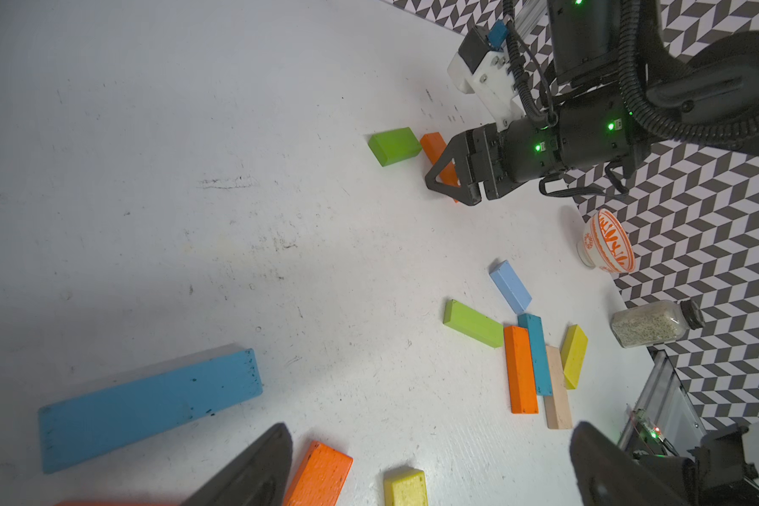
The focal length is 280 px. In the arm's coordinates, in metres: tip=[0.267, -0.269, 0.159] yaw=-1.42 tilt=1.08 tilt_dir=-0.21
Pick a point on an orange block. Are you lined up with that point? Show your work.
Orange block: at (317, 475)
Where the gripper would land if lowered straight down: (308, 431)
Gap right in the picture ~ 0.008 m
Gap up in the picture ~ -0.023 m
Picture right, in the arm's axes = (cos(yaw), sin(yaw)) = (cos(-1.42), sin(-1.42)) = (0.150, -0.989)
Picture up, in the arm's axes = (-sin(yaw), cos(yaw)) = (0.989, 0.150)
Move = gap right * picture right + gap up * picture up = 0.008 * (0.150, -0.989) + (-0.023) * (0.989, 0.150) = (-0.022, -0.011) m
Target = tip + move = (0.267, -0.269) + (-0.022, -0.011) = (0.245, -0.280) m
Distance to move = sqrt((-0.022)**2 + (-0.011)**2) = 0.025 m
Lined up (within 0.02 m)? 0.025 >= 0.02, so no
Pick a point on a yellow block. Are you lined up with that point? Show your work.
Yellow block: at (406, 486)
Where the gripper would land if lowered straight down: (308, 431)
Gap right in the picture ~ 0.073 m
Gap up in the picture ~ -0.033 m
Picture right, in the arm's axes = (cos(yaw), sin(yaw)) = (cos(-1.42), sin(-1.42)) = (0.150, -0.989)
Picture up, in the arm's axes = (-sin(yaw), cos(yaw)) = (0.989, 0.150)
Move = gap right * picture right + gap up * picture up = 0.073 * (0.150, -0.989) + (-0.033) * (0.989, 0.150) = (-0.022, -0.077) m
Target = tip + move = (0.267, -0.269) + (-0.022, -0.077) = (0.245, -0.346) m
Distance to move = sqrt((-0.022)**2 + (-0.077)**2) = 0.080 m
Lined up (within 0.02 m)? 0.080 >= 0.02, so no
